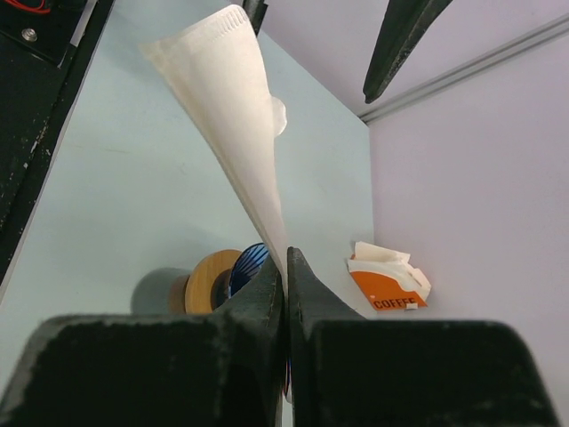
| which nearer the spot at (204, 200) vs the spot at (253, 293) | the spot at (253, 293) |
| the spot at (351, 52) observed depth | 86.2 centimeters |
| the spot at (266, 323) distance from viewpoint | 7.3 centimeters |
| the spot at (351, 52) to the spot at (455, 109) straight line | 29.9 centimeters |
| the spot at (401, 287) distance from lens | 73.6 centimeters |
